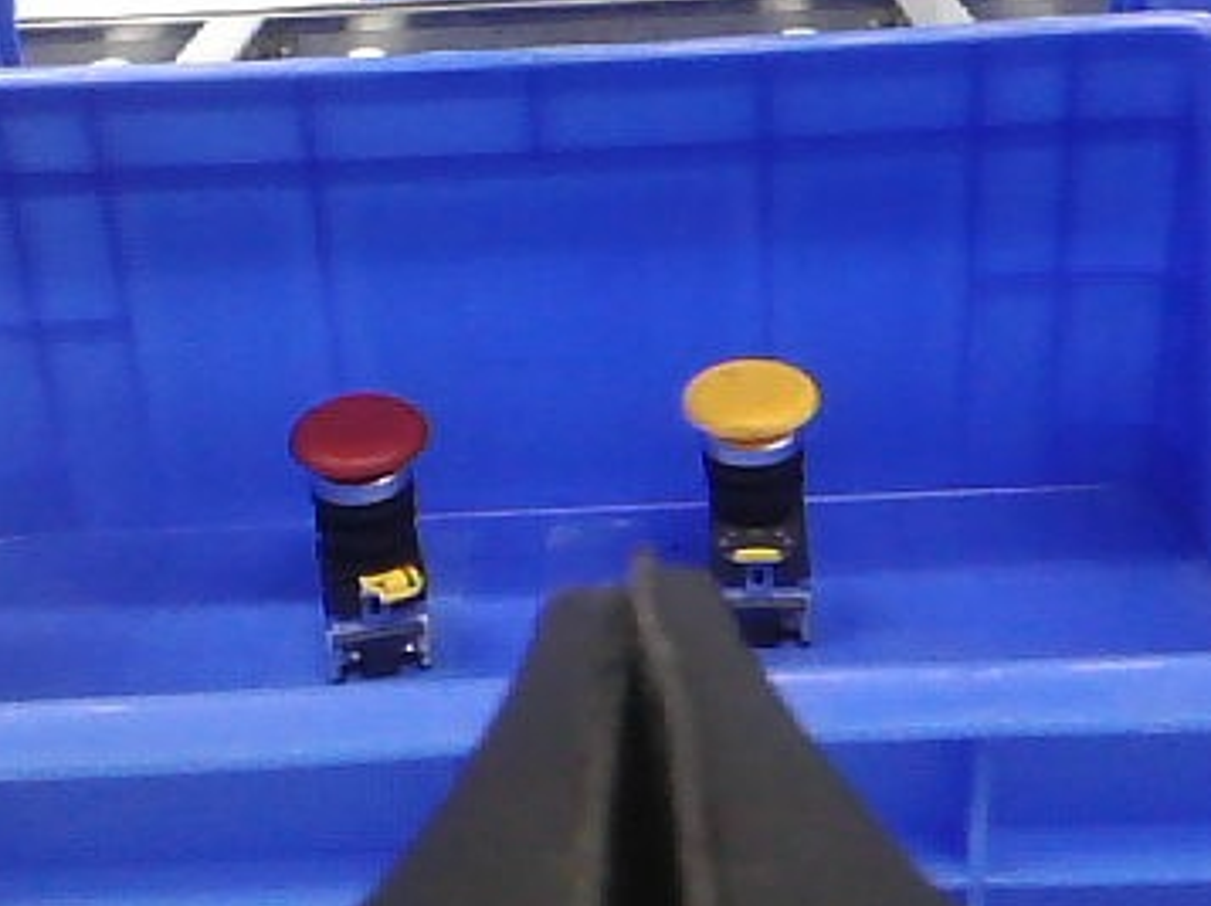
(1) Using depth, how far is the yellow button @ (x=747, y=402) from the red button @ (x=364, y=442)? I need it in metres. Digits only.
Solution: 0.107
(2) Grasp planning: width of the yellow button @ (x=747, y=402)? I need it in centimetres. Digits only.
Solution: 3.8
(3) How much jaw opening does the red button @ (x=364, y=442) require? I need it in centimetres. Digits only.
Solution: 3.9
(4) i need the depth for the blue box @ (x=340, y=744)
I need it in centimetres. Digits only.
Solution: 21.0
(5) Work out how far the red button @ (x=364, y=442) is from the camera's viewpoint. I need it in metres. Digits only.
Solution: 0.462
